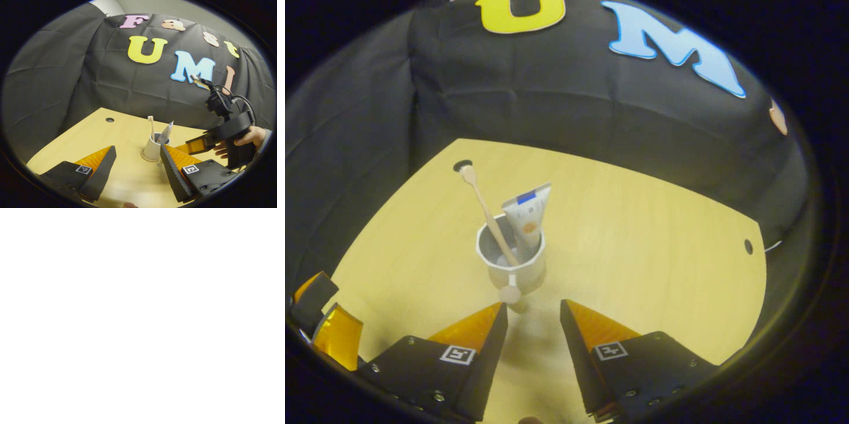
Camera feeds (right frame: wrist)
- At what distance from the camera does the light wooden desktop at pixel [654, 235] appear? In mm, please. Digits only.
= 354
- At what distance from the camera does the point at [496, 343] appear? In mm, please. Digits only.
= 89
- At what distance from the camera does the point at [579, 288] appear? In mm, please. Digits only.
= 272
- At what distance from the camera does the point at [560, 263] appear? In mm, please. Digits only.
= 296
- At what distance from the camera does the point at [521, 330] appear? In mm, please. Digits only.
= 214
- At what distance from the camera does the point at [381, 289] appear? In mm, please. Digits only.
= 186
